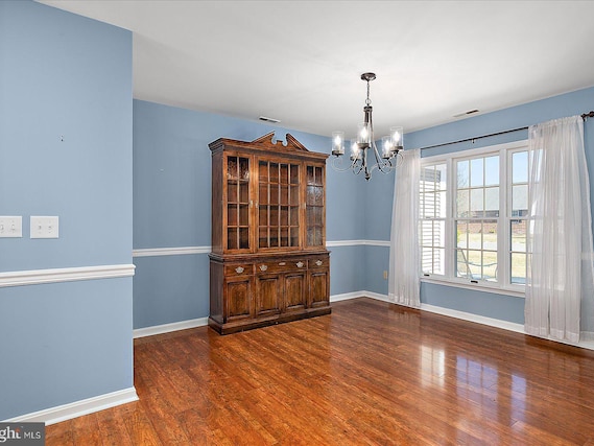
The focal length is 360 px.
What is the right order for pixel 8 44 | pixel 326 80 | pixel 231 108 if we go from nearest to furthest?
pixel 8 44 → pixel 326 80 → pixel 231 108

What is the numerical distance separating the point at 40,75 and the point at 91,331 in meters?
1.70

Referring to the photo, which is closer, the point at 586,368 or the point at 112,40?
the point at 112,40

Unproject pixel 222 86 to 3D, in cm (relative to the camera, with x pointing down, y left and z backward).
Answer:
(-140, 75, -366)

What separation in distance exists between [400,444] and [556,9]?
290 centimetres

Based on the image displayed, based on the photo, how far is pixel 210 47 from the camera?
2.86m

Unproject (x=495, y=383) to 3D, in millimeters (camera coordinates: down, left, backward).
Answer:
(1287, -1589, -2809)

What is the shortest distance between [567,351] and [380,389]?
2.14 metres

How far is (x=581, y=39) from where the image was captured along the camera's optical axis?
2.61 metres

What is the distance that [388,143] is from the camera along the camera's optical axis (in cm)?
314

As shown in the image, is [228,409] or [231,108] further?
[231,108]

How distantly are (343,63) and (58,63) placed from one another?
6.95 ft

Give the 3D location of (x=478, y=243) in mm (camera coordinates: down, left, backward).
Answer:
(270, -2357, -4556)

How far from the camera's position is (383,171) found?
5.21m

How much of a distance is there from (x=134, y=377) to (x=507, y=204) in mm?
4353

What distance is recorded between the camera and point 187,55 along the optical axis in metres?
3.01

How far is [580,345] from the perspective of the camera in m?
3.54

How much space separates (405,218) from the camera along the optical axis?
5.25 metres

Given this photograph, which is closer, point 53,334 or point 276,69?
point 53,334

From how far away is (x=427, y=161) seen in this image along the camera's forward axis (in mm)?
5124

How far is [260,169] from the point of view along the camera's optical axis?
15.0 ft

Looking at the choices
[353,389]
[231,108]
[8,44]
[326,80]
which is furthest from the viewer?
[231,108]

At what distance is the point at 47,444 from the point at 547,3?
406cm
